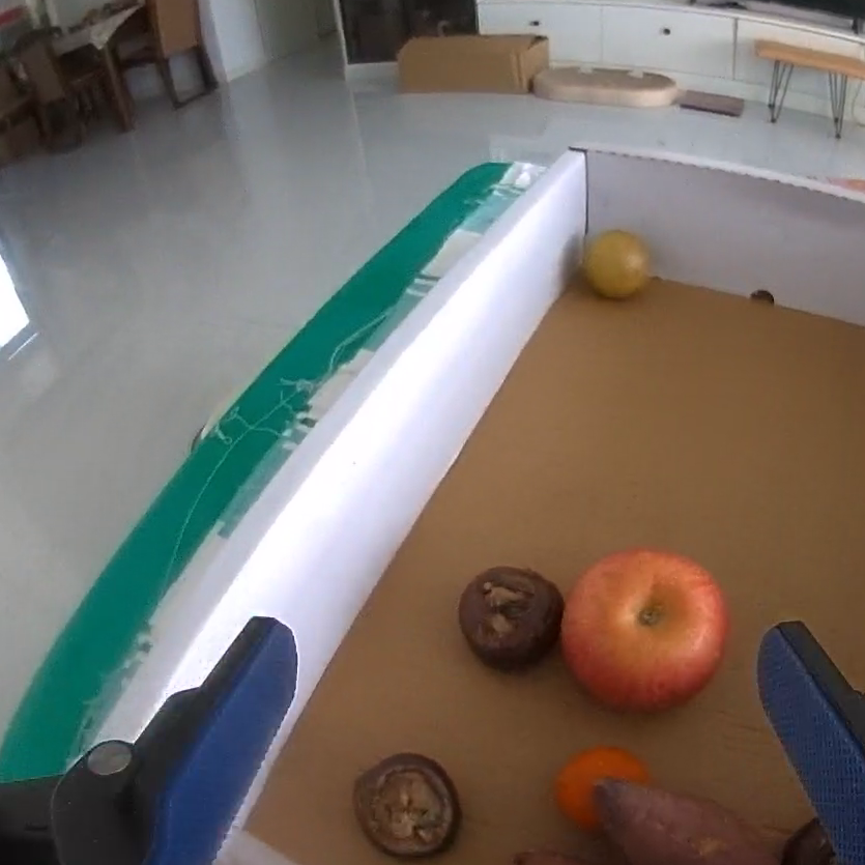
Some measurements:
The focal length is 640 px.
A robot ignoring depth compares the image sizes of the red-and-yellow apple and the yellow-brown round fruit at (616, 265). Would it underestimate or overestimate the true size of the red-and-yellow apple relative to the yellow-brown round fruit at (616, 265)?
Overestimate.
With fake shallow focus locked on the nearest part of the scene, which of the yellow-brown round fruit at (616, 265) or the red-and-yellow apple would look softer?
The yellow-brown round fruit.
